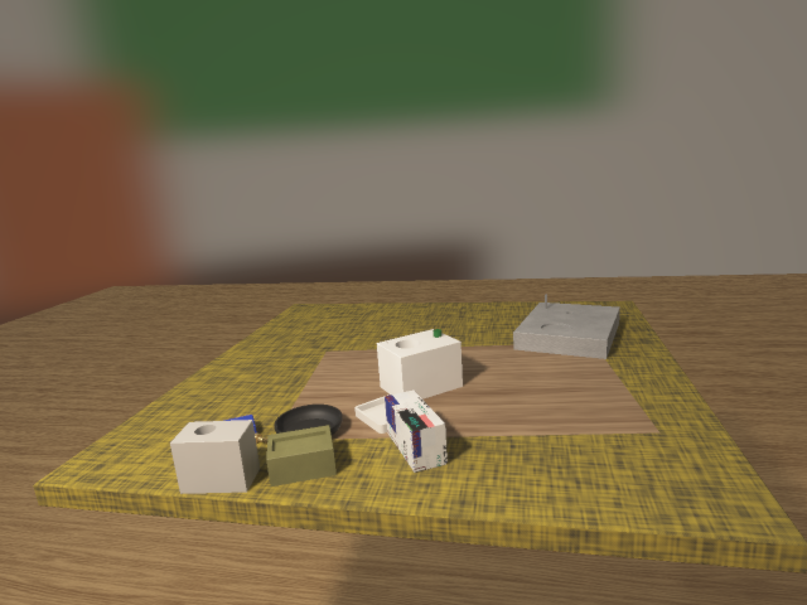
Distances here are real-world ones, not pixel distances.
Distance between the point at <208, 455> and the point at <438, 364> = 0.32 m
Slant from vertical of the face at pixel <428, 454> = 0 deg
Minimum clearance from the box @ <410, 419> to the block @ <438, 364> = 0.06 m
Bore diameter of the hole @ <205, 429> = 0.02 m
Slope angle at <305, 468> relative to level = 90 deg
